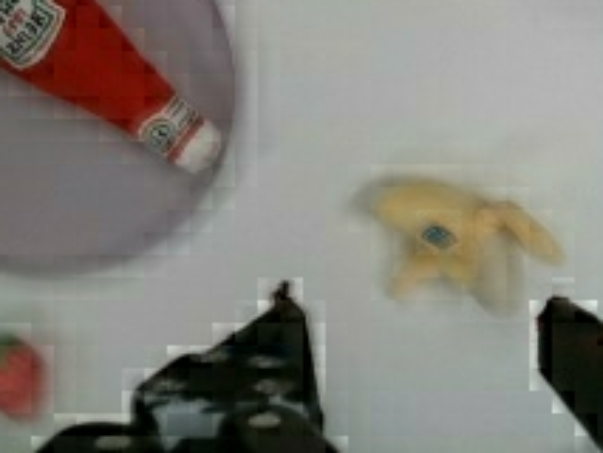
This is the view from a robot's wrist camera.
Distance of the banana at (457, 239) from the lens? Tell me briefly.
597 mm.
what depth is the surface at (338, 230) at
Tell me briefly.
Approximately 594 mm.
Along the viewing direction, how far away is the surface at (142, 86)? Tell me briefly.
Looks like 540 mm.
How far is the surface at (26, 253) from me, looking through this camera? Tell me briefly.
The camera is 576 mm from the surface at (26, 253).
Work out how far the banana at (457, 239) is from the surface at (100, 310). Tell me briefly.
Roughly 244 mm.
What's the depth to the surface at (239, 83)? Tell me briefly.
Close to 587 mm.
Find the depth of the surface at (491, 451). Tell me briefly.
It's 605 mm away.
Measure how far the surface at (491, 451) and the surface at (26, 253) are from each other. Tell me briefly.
Somewhere around 338 mm.
